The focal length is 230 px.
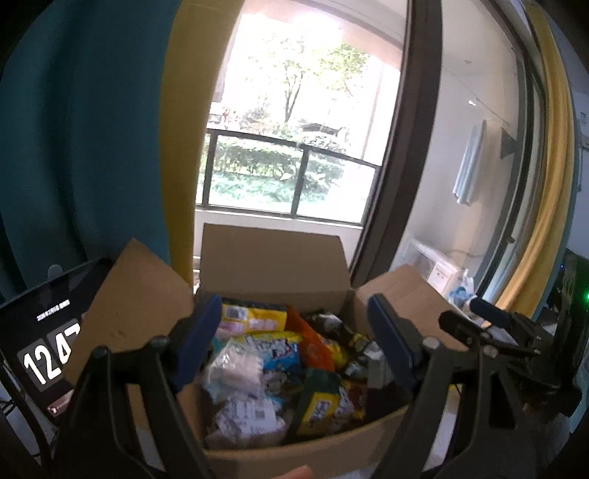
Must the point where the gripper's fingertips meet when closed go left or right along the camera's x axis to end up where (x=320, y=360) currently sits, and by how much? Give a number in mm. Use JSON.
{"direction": "right", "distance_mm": 33}

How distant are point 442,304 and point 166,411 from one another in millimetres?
375

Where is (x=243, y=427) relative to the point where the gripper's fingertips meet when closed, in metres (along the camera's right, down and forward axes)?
(-0.046, 0.143, 0.022)

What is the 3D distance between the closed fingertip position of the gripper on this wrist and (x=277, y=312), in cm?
18.8

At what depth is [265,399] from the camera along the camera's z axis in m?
0.188

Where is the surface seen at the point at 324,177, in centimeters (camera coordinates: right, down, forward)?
(28.2, -53.6, 192.3)

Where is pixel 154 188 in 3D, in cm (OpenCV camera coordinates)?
(-15.4, -5.6, 21.3)

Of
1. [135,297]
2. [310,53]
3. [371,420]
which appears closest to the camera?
[135,297]

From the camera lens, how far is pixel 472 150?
3.733 ft

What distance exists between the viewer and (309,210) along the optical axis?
6.669ft

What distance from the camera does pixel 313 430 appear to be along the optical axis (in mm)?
187

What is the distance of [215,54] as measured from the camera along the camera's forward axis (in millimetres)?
168

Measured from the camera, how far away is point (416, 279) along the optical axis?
0.349m

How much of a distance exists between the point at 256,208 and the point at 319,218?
604 millimetres

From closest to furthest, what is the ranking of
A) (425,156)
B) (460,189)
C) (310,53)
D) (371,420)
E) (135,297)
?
(135,297) < (371,420) < (425,156) < (460,189) < (310,53)

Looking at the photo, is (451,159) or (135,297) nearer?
(135,297)

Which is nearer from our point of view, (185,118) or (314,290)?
(185,118)

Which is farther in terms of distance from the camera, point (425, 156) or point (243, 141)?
point (243, 141)

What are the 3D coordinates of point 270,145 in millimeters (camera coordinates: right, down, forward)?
(-175, -729, 1660)

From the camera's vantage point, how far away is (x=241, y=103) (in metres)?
1.457

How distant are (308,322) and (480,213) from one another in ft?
5.490

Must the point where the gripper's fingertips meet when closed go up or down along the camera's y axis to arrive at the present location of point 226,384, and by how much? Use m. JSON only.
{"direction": "down", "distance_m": 0.107}

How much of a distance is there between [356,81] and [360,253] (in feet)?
6.809

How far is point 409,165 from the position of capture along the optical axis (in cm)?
38.7

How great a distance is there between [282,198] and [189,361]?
186.8cm

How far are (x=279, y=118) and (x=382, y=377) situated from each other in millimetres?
1804

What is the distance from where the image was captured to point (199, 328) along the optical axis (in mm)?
84
